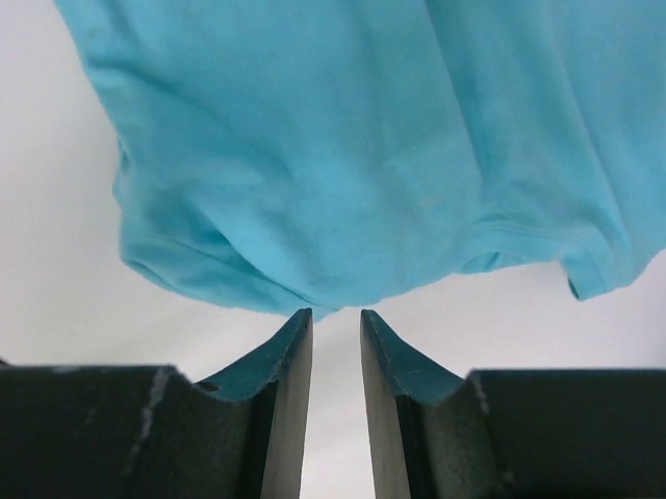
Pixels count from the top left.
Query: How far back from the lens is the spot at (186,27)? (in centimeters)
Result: Looks like 19.3 cm.
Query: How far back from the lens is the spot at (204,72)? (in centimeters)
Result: Looks like 20.2 cm.
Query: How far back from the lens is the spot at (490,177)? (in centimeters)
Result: Looks like 23.4 cm.
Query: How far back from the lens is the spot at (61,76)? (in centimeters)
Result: Looks like 20.2 cm.
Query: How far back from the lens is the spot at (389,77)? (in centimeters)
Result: Looks like 21.1 cm.
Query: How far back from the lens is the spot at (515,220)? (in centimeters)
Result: Looks like 24.3 cm.
